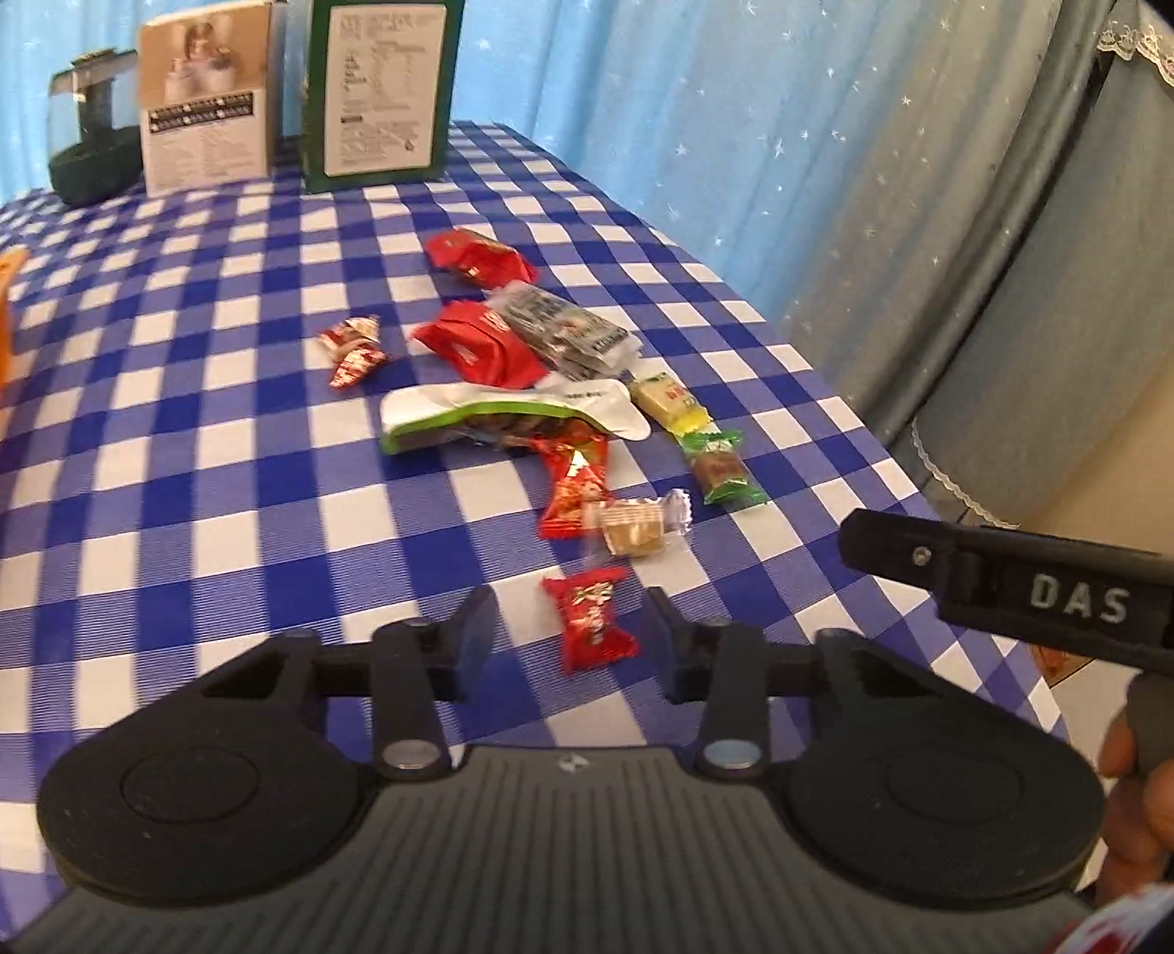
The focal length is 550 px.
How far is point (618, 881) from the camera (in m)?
0.04
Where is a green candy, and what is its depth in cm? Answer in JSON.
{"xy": [723, 466], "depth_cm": 24.4}
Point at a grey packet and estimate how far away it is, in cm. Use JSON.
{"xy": [565, 330], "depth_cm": 27.9}
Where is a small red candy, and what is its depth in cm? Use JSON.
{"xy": [591, 616], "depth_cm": 17.8}
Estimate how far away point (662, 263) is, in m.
0.40
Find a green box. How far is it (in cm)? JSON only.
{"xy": [382, 88], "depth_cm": 35.0}
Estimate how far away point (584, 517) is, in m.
0.21
